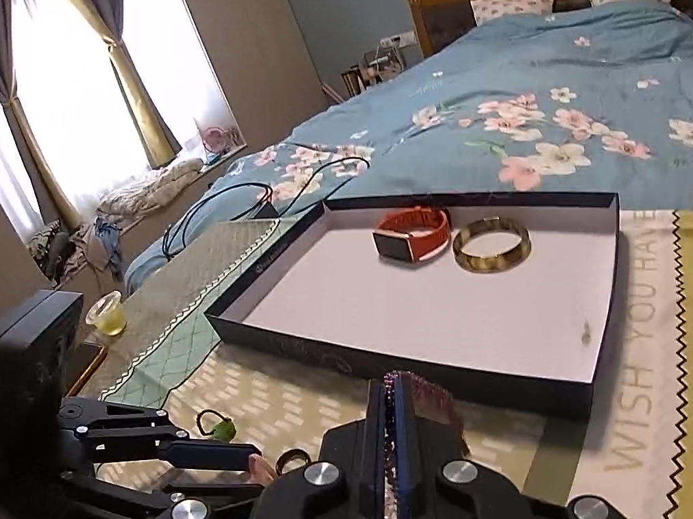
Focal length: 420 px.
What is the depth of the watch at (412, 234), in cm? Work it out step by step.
True size ≈ 6.6 cm
Endpoints: (375, 243), (450, 226)
Size in pixels = √((450 - 375)² + (243 - 226)²) = 77 px
Distance from the camera = focal length × true size / size in pixels = 420 × 6.6 / 77 = 36.0 cm
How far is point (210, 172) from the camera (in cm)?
229.1
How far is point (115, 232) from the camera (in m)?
1.877
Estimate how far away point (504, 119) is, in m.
0.700
